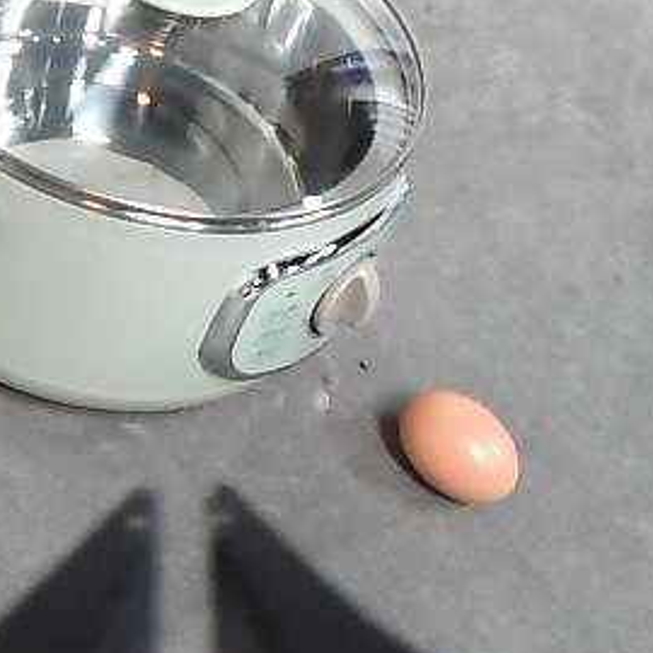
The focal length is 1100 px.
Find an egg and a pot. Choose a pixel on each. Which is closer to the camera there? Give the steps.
Egg: at (463, 446), depth ≈ 48.3 cm
Pot: at (47, 303), depth ≈ 40.8 cm
Depths: 40.8 < 48.3
Closer to the camera: pot
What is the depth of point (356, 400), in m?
0.528
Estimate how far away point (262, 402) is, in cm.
51.2
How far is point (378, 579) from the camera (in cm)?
46.8
